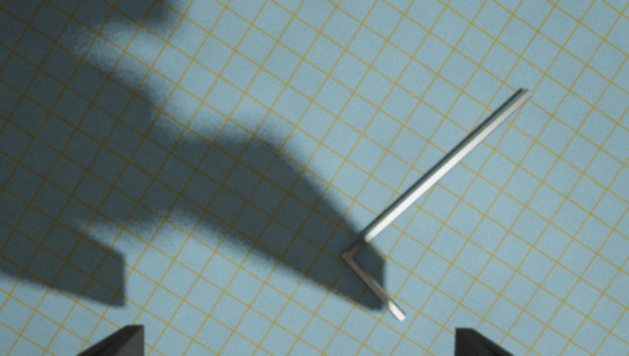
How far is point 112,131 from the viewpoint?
5.01 inches

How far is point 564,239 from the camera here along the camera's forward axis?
0.432 feet

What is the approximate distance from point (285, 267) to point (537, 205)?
3.29 inches

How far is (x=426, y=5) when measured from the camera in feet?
0.414

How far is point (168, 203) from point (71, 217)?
0.102 feet

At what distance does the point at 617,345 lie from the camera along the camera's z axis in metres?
0.134

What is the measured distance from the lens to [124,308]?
13.1 centimetres

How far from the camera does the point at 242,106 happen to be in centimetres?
12.7

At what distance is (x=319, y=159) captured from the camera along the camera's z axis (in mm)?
129

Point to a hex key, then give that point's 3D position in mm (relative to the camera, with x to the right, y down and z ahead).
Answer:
(415,196), at (31, 6, 127)

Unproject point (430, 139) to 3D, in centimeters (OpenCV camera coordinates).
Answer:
(3.7, -1.2, 12.9)

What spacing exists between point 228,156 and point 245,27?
0.132 ft

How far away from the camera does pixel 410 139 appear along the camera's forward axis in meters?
0.129

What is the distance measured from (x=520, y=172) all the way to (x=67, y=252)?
0.147 metres

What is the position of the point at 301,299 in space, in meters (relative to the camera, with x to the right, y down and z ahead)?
(-0.004, 0.039, 0.131)
